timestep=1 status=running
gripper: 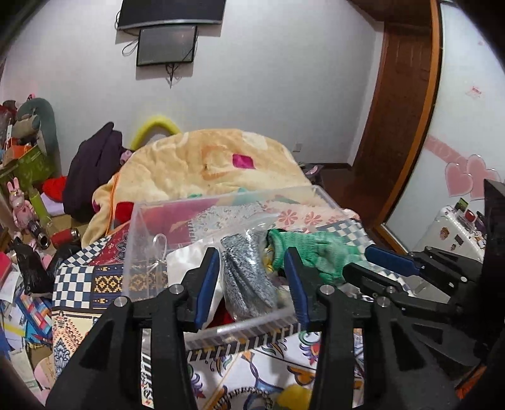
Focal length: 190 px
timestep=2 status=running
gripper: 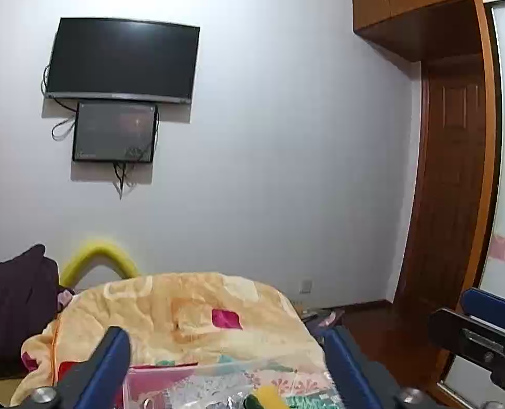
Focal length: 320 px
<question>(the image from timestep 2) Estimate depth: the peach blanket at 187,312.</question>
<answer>834 millimeters.</answer>
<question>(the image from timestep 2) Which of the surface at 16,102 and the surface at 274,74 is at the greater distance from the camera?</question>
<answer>The surface at 274,74.</answer>
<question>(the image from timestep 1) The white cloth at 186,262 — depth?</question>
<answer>189 millimeters.</answer>
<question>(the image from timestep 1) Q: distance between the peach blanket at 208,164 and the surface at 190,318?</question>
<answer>644 millimeters.</answer>
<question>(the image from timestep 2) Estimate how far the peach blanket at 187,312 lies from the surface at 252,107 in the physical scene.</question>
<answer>1261 millimeters.</answer>
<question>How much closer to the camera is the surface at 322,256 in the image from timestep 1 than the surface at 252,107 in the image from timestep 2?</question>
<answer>1574 millimeters.</answer>
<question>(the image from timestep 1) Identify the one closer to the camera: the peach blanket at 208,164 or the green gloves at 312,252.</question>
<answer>The green gloves.</answer>
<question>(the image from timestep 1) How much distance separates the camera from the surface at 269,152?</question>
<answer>798 millimeters.</answer>
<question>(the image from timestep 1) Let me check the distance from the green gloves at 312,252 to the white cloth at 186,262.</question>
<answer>129 millimeters.</answer>
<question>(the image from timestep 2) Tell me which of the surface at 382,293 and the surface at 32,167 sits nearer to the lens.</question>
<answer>The surface at 32,167.</answer>
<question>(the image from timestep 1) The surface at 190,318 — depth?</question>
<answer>66 millimeters.</answer>
